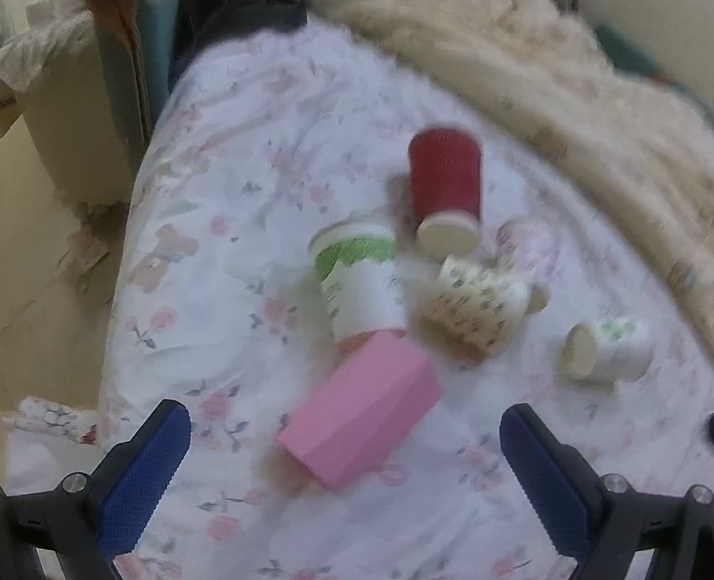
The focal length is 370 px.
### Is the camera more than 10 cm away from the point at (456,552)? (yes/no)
yes

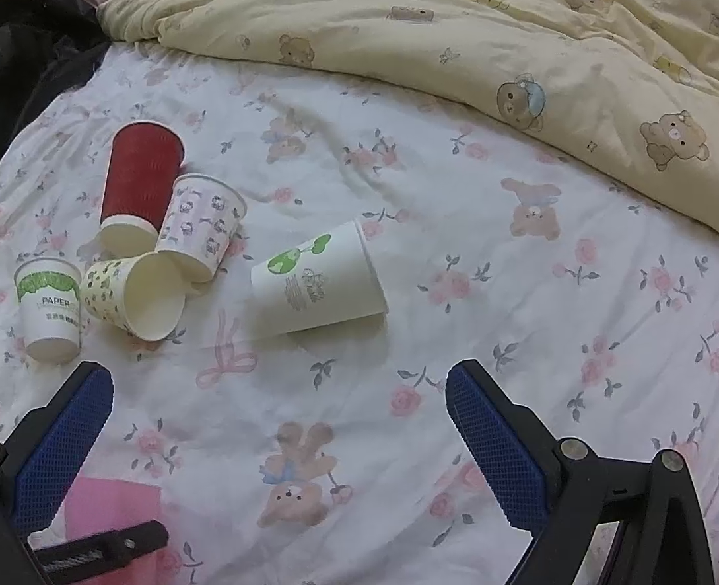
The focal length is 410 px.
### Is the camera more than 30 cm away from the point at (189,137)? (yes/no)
yes

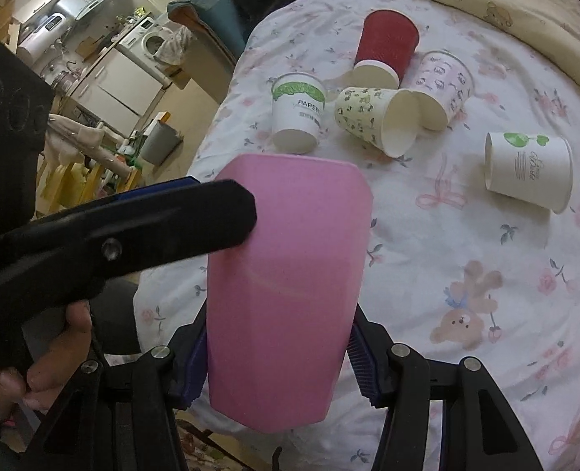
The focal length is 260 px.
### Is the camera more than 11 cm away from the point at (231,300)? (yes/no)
no

